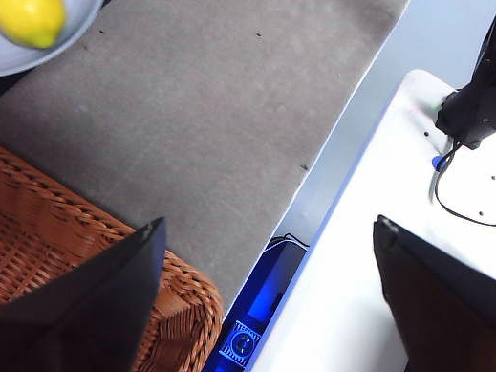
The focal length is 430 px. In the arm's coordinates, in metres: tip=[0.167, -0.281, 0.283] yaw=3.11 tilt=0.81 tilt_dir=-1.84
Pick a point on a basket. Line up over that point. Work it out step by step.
Basket: at (29, 230)
Going straight down, the gripper lands at: (203, 295)
Gap right in the picture ≈ -0.139 m
Gap up in the picture ≈ 0.052 m
Picture right, in the arm's axes = (cos(yaw), sin(yaw)) = (cos(3.11), sin(3.11)) = (-1.000, 0.032)
Picture up, in the arm's axes = (-sin(yaw), cos(yaw)) = (-0.032, -1.000)
Move = gap right × picture right + gap up × picture up = -0.139 × (-1.000, 0.032) + 0.052 × (-0.032, -1.000) = (0.137, -0.056) m
Target = tip + move = (0.167, -0.281) + (0.137, -0.056) = (0.304, -0.337) m
Length of the move = √(0.137² + (-0.056)²) = 0.148 m
Lined up before the move (within 0.02 m)? 0.148 ≥ 0.02, so no
